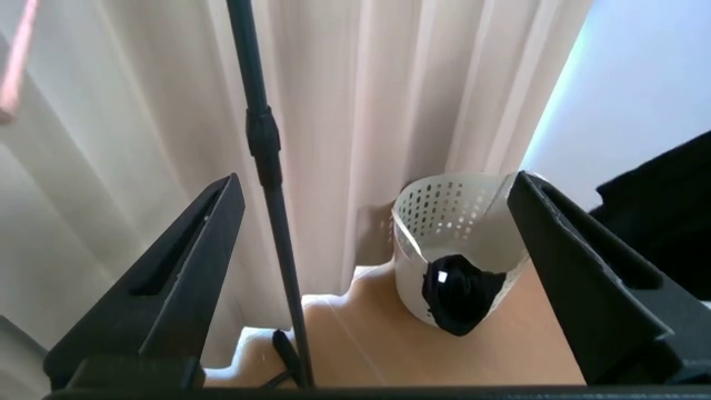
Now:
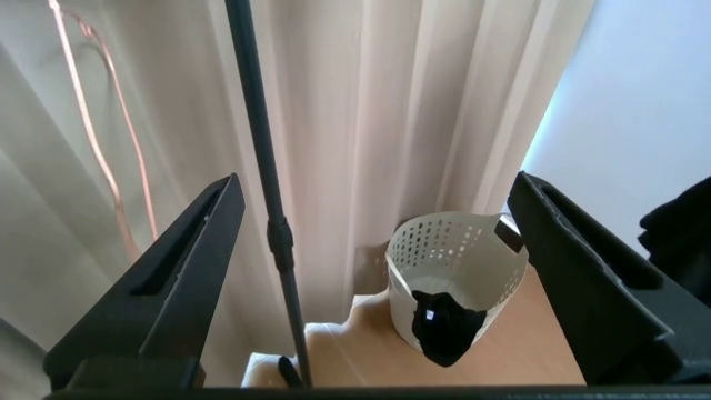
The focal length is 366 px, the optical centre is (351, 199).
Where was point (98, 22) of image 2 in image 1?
out of view
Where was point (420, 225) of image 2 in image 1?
[428, 187]
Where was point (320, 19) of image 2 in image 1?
out of view
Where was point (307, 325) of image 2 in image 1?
[304, 297]
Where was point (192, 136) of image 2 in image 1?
[159, 27]
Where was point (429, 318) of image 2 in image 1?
[441, 280]
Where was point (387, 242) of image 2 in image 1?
[392, 203]
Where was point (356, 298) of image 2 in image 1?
[357, 269]
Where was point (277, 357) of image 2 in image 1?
[271, 331]
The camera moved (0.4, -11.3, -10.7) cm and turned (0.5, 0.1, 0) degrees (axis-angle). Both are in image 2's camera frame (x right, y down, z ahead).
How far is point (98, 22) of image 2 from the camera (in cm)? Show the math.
Match in image 1: out of view, so can't triangulate
Depth by eye ≈ 41.4 cm
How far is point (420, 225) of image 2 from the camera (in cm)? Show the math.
Match in image 1: (428, 187)
Lens distortion: small
With the camera's turn undone = (428, 187) rotated by (-0.5, -0.1, 0) degrees = (427, 190)
Shift in y = 190 - 225 = -35 px
Pixels from centre = 190 - 199 = -9 px
Depth = (focal length × move down - pixels from centre × move ahead) / shift = (366 × (-11.3) - (-9) × (-10.7)) / (-35) = (-4135.8 - 96.3) / (-35) = -4232.1 / (-35) = 120.9 cm
